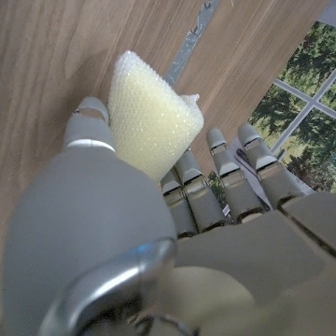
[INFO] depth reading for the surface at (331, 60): 35.3 cm
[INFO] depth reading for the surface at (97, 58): 16.9 cm
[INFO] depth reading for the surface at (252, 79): 34.7 cm
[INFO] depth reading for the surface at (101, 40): 16.3 cm
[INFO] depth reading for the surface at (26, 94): 15.3 cm
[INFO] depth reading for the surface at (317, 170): 34.6 cm
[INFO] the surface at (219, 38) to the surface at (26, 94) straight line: 20.4 cm
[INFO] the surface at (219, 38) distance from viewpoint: 24.2 cm
